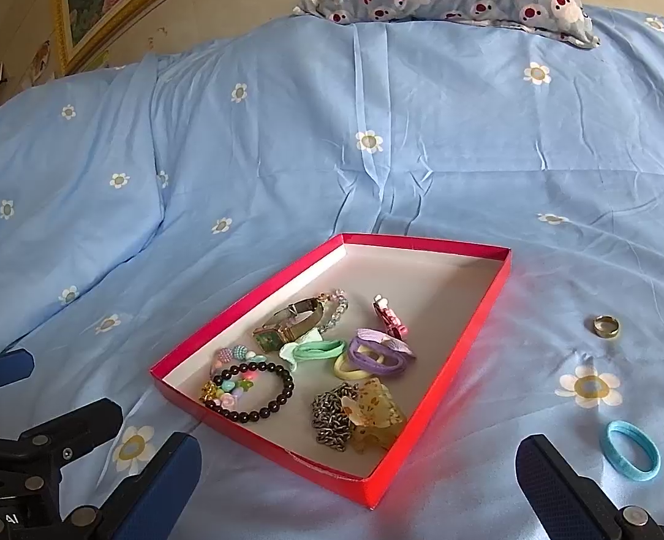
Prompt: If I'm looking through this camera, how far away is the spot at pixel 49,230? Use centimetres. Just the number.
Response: 65.6

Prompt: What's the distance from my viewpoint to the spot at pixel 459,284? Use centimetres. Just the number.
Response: 35.2

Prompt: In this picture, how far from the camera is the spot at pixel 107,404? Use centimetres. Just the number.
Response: 13.7

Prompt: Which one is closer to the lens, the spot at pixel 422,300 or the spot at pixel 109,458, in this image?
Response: spot at pixel 109,458

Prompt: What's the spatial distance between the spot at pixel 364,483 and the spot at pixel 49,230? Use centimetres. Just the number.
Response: 83.8

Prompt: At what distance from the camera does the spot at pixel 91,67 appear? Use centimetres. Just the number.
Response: 122.8

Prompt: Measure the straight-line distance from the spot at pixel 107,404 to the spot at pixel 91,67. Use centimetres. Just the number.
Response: 175.2

